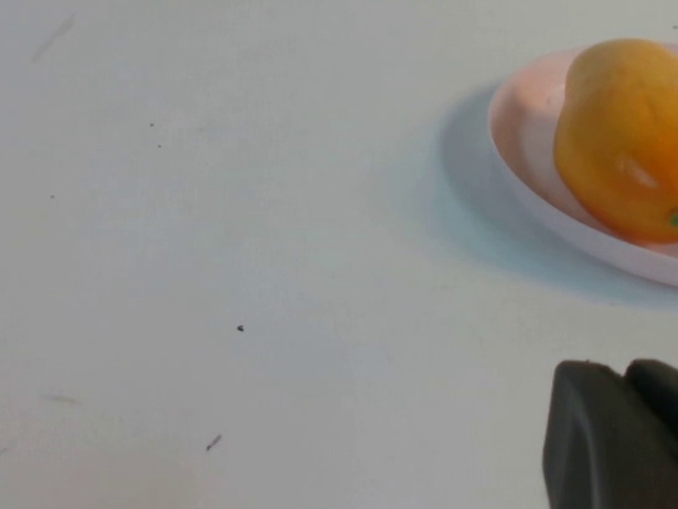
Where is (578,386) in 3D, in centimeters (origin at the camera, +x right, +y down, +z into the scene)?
(3.2, 1.8, 10.2)

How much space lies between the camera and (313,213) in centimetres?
34.3

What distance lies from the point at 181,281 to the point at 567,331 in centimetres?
15.5

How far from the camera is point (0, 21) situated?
486mm

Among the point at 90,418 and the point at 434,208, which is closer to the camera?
the point at 90,418

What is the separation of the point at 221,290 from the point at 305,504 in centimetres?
10.3

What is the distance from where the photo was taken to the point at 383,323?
0.29 m

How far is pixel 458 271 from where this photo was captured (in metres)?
0.31

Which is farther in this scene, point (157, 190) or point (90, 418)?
point (157, 190)

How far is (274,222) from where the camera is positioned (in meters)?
0.34

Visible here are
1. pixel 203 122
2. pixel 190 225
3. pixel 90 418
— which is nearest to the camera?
pixel 90 418

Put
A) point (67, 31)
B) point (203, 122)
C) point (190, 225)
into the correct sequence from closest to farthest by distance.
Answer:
point (190, 225) < point (203, 122) < point (67, 31)

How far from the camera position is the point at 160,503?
0.24 m

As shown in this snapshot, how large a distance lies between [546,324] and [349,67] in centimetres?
21.4

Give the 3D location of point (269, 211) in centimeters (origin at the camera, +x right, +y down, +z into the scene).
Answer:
(-3.2, -2.0, 34.4)

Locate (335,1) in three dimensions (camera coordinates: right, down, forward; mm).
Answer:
(-2, -168, 502)

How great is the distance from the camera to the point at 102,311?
0.985ft

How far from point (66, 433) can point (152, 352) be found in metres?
0.04

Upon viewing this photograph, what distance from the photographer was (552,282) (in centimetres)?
30.8

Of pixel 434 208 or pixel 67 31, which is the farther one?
pixel 67 31

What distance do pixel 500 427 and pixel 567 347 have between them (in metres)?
0.05

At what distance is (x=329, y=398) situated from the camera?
267 millimetres

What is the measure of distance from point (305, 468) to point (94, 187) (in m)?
0.19
